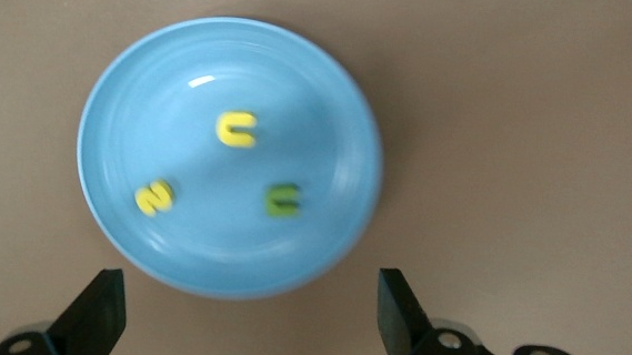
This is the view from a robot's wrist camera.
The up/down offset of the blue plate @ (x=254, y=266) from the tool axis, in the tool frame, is 0.060 metres down.
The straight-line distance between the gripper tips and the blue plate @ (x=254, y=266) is 0.156 metres.
